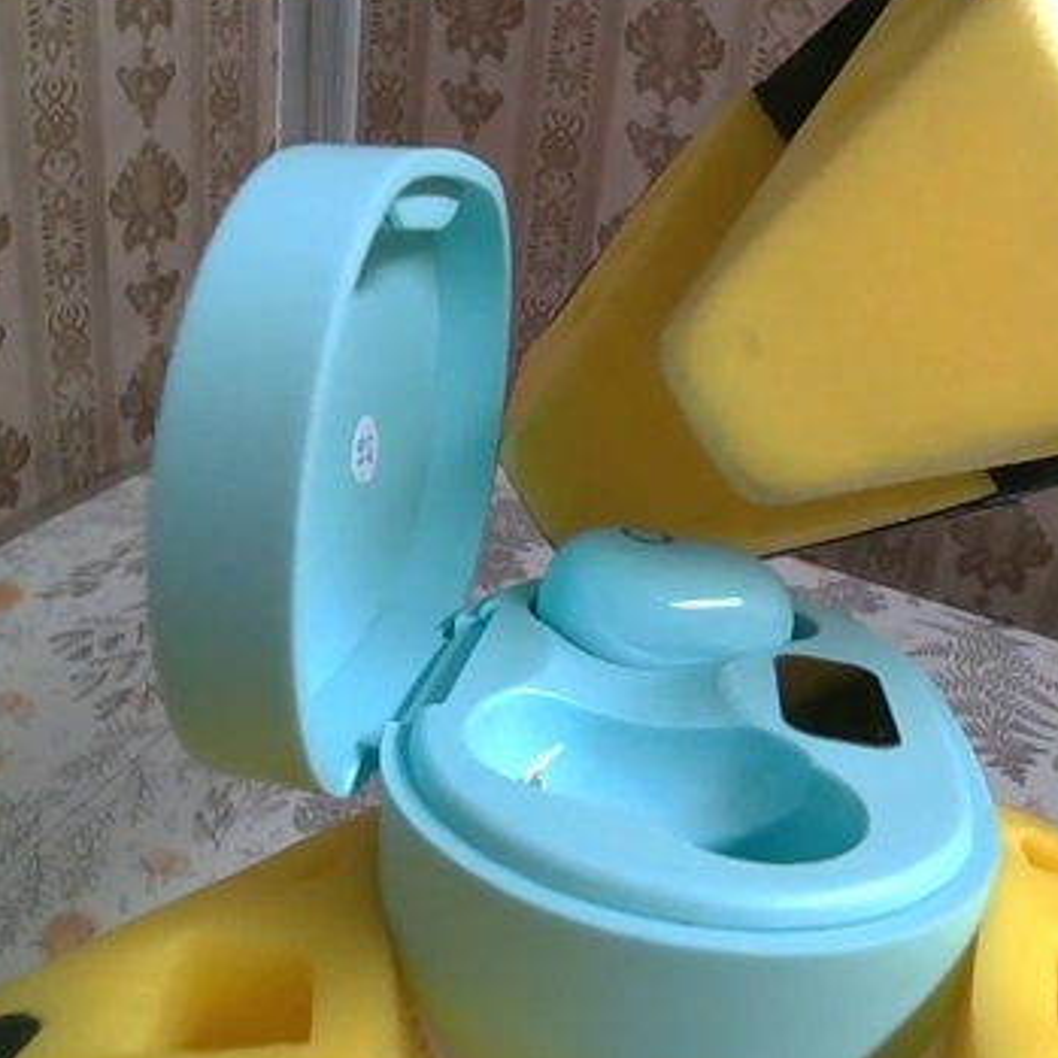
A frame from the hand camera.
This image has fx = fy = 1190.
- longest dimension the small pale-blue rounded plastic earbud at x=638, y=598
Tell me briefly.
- Roughly 2.0 centimetres at its longest.
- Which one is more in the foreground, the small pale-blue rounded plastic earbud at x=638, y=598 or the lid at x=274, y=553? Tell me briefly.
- The lid, by the look of it.
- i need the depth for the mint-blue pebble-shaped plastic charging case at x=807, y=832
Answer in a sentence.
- The camera is 7.1 centimetres from the mint-blue pebble-shaped plastic charging case at x=807, y=832.
